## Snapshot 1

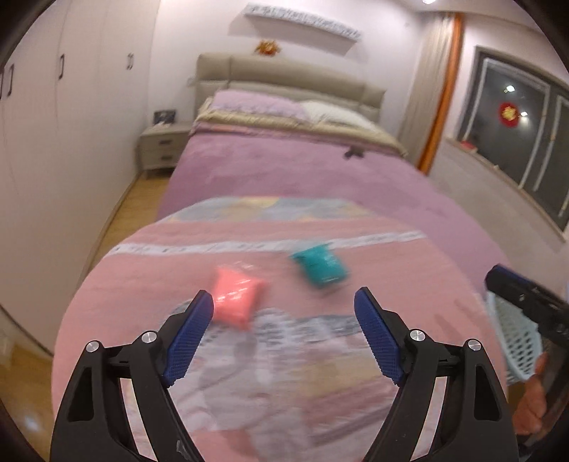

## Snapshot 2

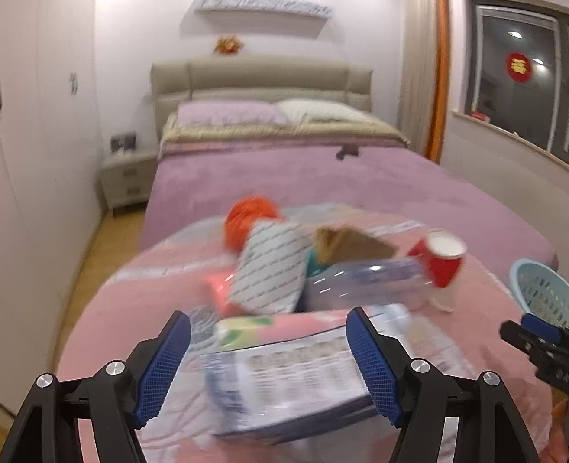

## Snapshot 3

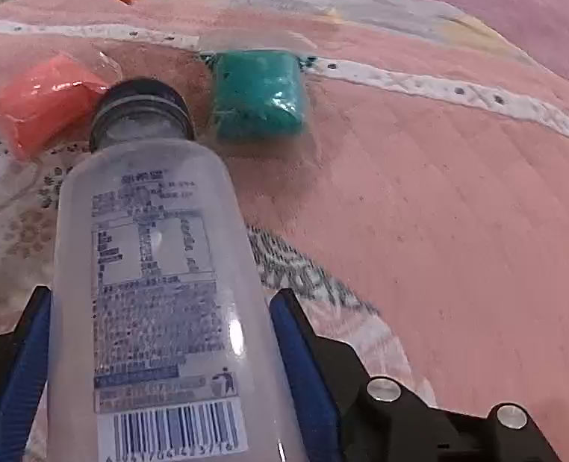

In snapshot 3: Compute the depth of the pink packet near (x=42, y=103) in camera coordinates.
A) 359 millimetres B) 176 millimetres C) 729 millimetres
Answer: B
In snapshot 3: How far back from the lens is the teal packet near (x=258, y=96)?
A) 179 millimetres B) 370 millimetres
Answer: A
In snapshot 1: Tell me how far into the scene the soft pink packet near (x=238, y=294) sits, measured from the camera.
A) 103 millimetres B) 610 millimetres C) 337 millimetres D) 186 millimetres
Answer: D
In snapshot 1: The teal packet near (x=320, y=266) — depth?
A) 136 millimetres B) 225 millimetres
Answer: B
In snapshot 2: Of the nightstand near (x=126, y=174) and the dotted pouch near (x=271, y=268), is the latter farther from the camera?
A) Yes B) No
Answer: B
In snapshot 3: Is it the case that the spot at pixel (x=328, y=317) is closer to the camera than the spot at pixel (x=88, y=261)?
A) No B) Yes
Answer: A
